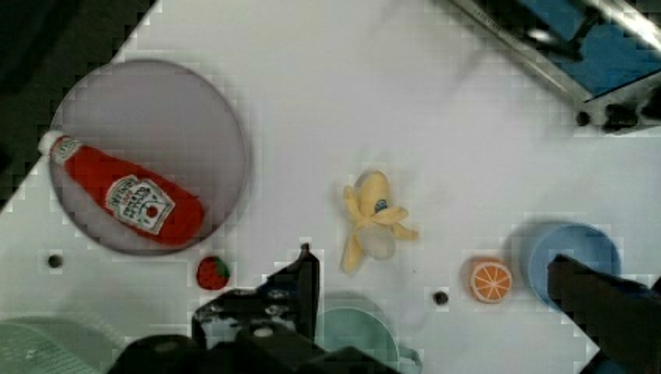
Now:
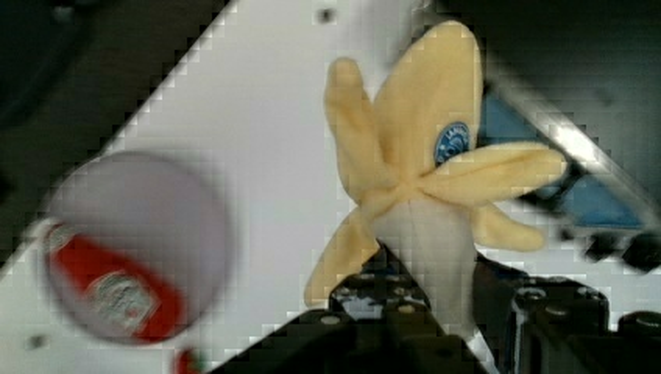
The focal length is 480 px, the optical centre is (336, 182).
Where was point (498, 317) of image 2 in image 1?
on the gripper
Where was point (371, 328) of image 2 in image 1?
on the gripper
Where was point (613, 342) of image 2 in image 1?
on the gripper
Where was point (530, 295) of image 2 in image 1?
on the gripper
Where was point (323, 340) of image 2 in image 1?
on the gripper
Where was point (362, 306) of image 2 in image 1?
moved
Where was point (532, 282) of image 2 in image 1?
on the gripper
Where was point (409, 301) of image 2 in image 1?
on the gripper
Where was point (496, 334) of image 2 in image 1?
on the gripper
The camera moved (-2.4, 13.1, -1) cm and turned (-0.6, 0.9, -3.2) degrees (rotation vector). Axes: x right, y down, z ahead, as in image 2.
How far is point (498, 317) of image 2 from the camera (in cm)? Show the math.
In image 1: it moves with the camera, so can't triangulate
Depth ≈ 14.5 cm
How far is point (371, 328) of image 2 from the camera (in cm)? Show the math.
In image 1: it moves with the camera, so can't triangulate
Depth ≈ 10.9 cm
